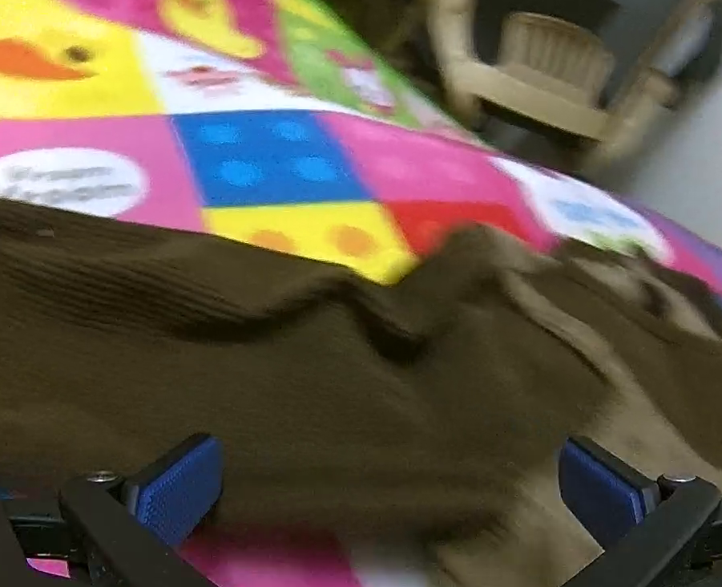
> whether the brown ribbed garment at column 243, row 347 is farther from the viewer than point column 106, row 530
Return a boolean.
true
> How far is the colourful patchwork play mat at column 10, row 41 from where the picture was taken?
0.325 m
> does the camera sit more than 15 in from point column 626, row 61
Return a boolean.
true
